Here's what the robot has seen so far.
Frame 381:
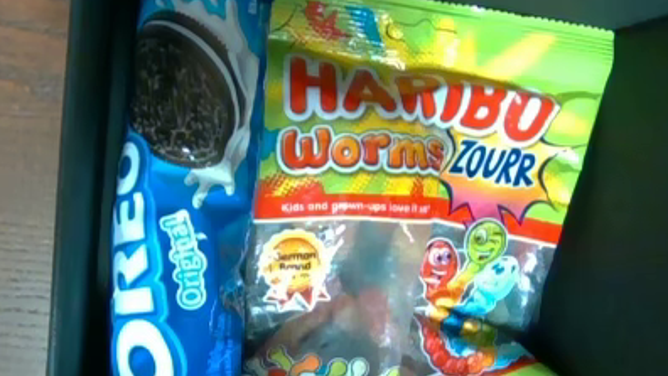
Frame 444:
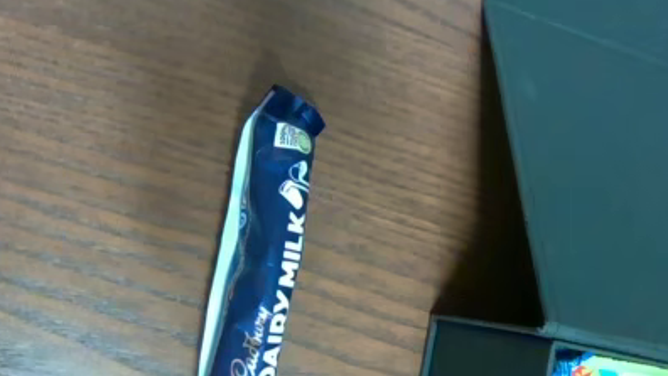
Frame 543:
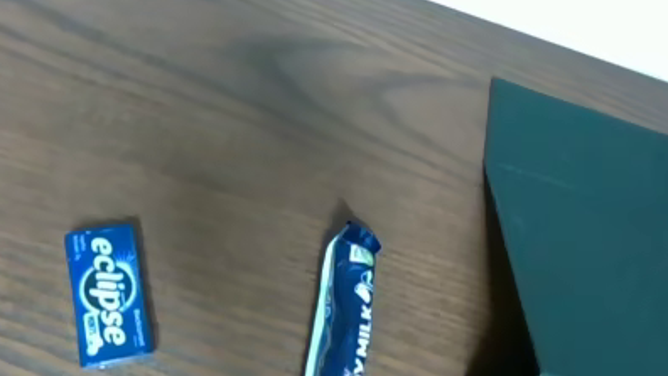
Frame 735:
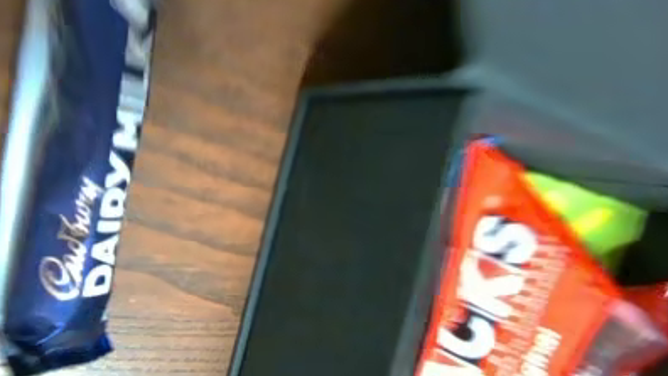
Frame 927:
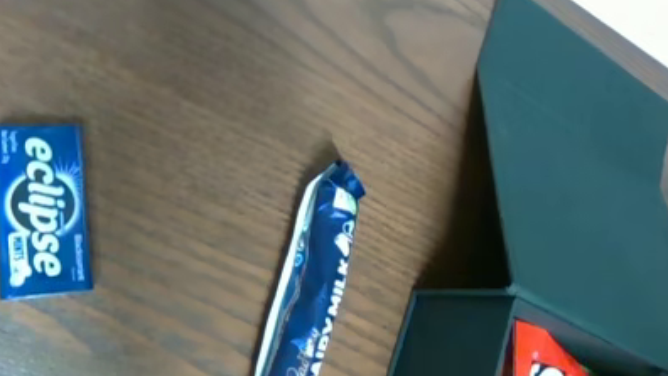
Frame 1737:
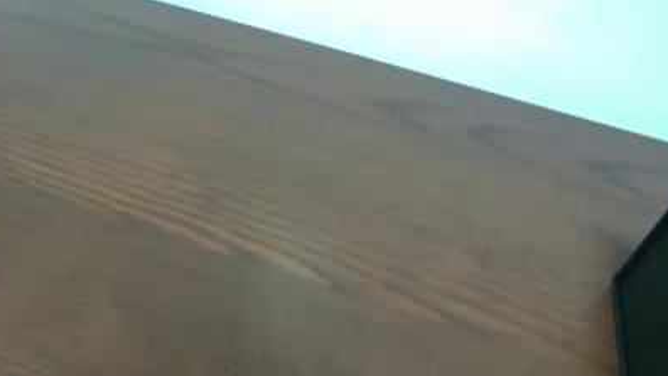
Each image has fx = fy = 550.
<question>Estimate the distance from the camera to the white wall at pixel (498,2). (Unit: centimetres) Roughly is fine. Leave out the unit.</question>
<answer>57</answer>
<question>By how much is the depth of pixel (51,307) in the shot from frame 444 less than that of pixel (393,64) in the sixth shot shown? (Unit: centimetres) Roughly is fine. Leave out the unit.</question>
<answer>41</answer>
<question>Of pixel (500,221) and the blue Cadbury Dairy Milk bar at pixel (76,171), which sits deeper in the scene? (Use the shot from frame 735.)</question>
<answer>pixel (500,221)</answer>
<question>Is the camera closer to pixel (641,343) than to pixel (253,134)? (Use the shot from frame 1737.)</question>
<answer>Yes</answer>
